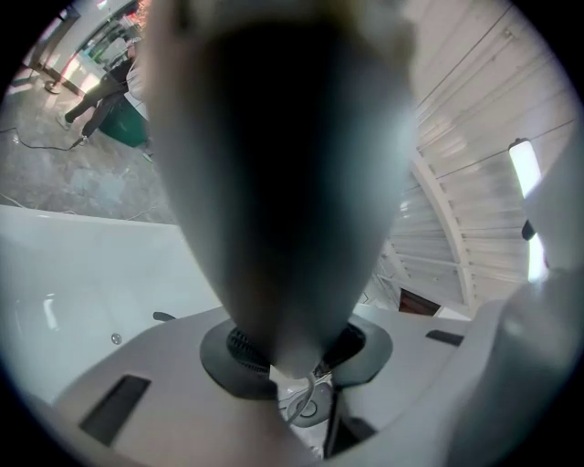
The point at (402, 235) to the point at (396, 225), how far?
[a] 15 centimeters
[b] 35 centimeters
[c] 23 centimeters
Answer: [c]
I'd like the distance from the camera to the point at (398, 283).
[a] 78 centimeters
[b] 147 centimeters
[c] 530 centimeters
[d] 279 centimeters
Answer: [d]
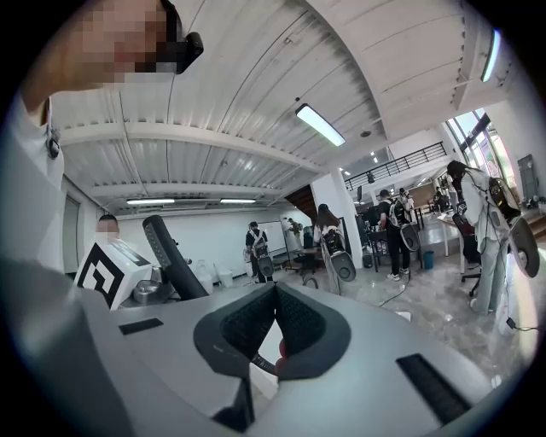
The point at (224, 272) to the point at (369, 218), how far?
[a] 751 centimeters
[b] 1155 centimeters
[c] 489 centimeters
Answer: [c]
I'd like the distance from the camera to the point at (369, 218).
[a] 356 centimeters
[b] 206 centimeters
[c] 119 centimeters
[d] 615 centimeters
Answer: [a]
